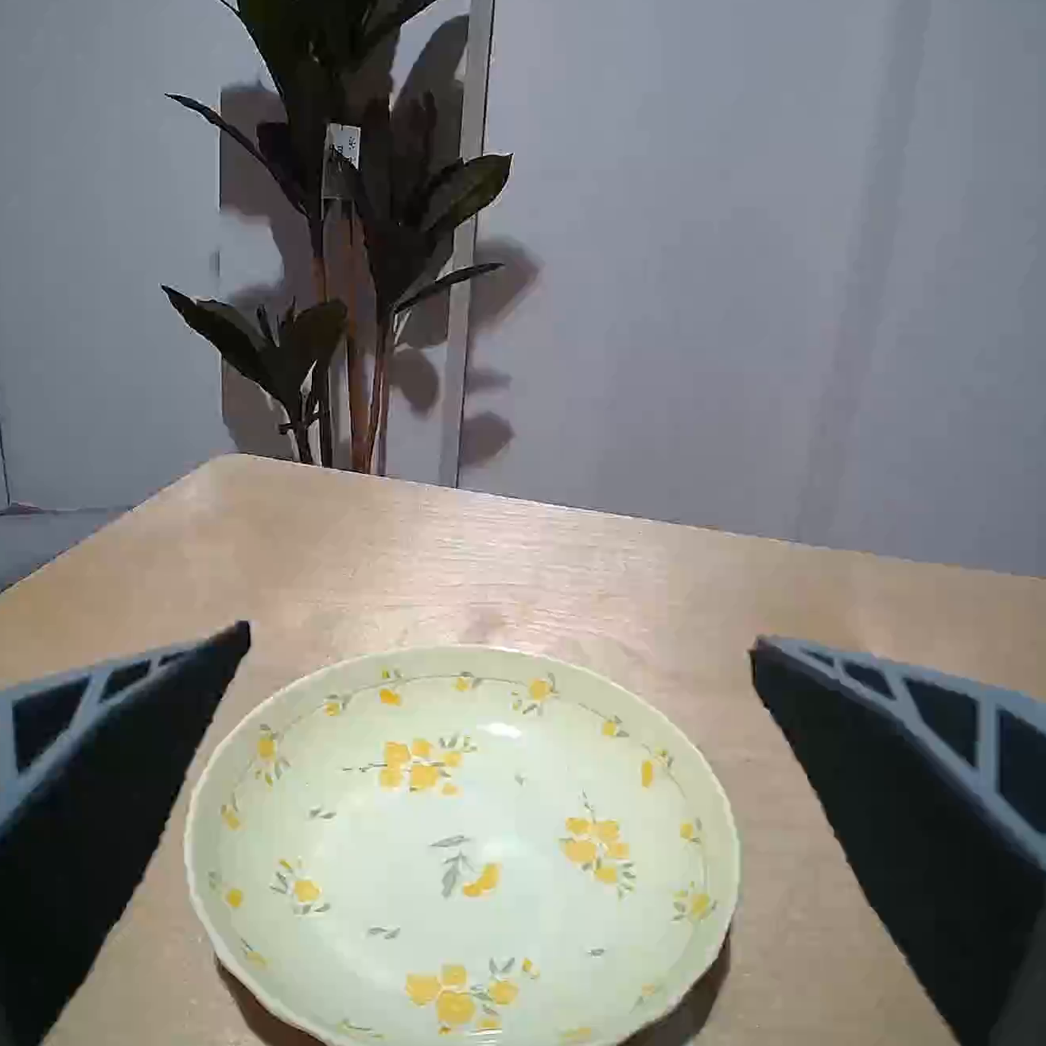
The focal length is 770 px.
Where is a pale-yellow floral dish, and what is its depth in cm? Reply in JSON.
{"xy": [467, 860], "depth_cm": 26.1}
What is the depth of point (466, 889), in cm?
24.9
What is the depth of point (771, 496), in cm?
172.5
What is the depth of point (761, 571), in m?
0.493
